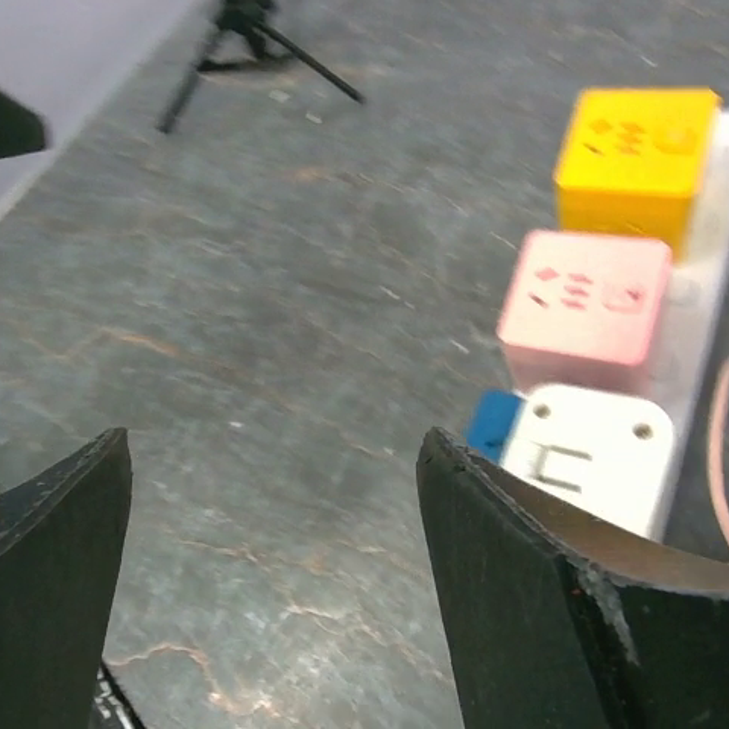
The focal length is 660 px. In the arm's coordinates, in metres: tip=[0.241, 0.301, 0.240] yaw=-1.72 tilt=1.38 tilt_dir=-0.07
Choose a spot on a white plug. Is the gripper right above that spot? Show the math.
White plug: pixel (590, 441)
Going straight down, the gripper lands at: (450, 588)
Error right in the image ≈ 0.073 m
Error up in the image ≈ 0.031 m
Image right, in the arm's axes = (cos(yaw), sin(yaw)) = (cos(-1.72), sin(-1.72)) = (-0.149, -0.989)
Image up, in the arm's axes = (-sin(yaw), cos(yaw)) = (0.989, -0.149)
Move = error right × image right + error up × image up = 0.073 × (-0.149, -0.989) + 0.031 × (0.989, -0.149) = (0.020, -0.077) m
New position = tip + move = (0.241, 0.301) + (0.020, -0.077) = (0.261, 0.224) m
Length of the move = √(0.020² + (-0.077)²) = 0.080 m
Lined up (within 0.02 m)? 0.080 ≥ 0.02, so no
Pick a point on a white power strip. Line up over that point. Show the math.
White power strip: pixel (635, 504)
Going straight down, the gripper lands at: (450, 588)
Error right in the image ≈ 0.082 m
Error up in the image ≈ 0.006 m
Image right, in the arm's axes = (cos(yaw), sin(yaw)) = (cos(-1.72), sin(-1.72)) = (-0.149, -0.989)
Image up, in the arm's axes = (-sin(yaw), cos(yaw)) = (0.989, -0.149)
Move = error right × image right + error up × image up = 0.082 × (-0.149, -0.989) + 0.006 × (0.989, -0.149) = (-0.006, -0.082) m
New position = tip + move = (0.241, 0.301) + (-0.006, -0.082) = (0.235, 0.219) m
Length of the move = √((-0.006)² + (-0.082)²) = 0.082 m
Lined up already (within 0.02 m)? 0.082 ≥ 0.02, so no
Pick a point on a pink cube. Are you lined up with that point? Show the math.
Pink cube: pixel (590, 280)
Going straight down, the gripper lands at: (450, 588)
Error right in the image ≈ 0.089 m
Error up in the image ≈ 0.109 m
Image right, in the arm's axes = (cos(yaw), sin(yaw)) = (cos(-1.72), sin(-1.72)) = (-0.149, -0.989)
Image up, in the arm's axes = (-sin(yaw), cos(yaw)) = (0.989, -0.149)
Move = error right × image right + error up × image up = 0.089 × (-0.149, -0.989) + 0.109 × (0.989, -0.149) = (0.095, -0.104) m
New position = tip + move = (0.241, 0.301) + (0.095, -0.104) = (0.336, 0.197) m
Length of the move = √(0.095² + (-0.104)²) = 0.141 m
Lined up (within 0.02 m)? 0.141 ≥ 0.02, so no
